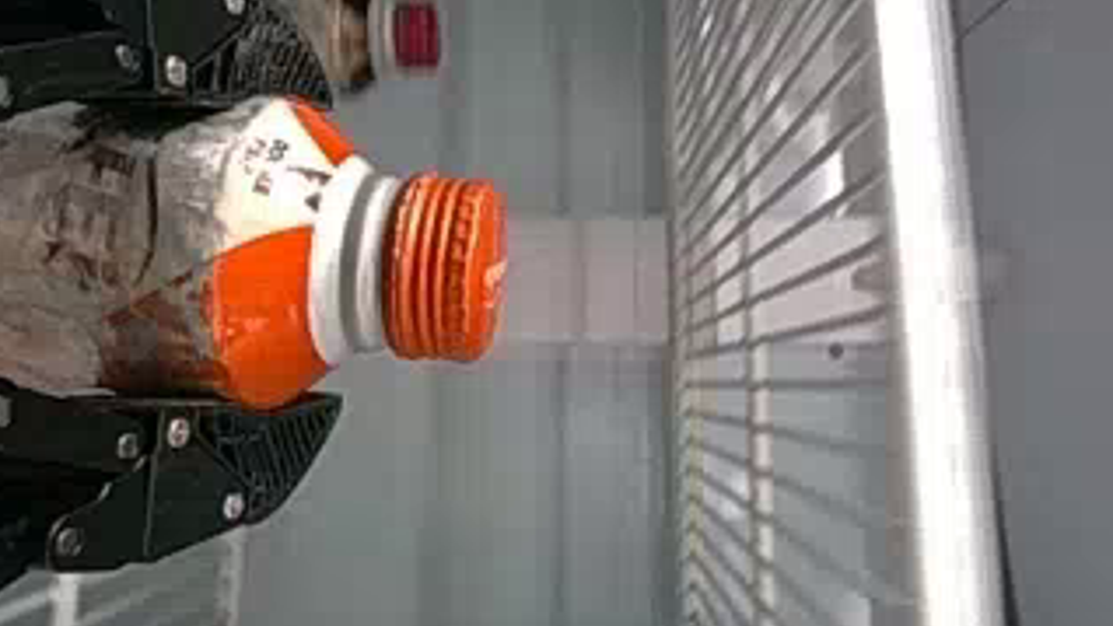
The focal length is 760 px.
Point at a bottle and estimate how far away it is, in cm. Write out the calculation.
Pixel: (190, 253)
Opposite edges: (224, 113), (224, 396)
Span in the image = 396 - 113 = 283 px
Physical span ≈ 5.2 cm
Distance = focal length × physical span / span in the image = 760 × 5.2 / 283 = 14.0 cm
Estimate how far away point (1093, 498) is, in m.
0.389
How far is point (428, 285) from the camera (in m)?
0.140
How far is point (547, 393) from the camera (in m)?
0.499
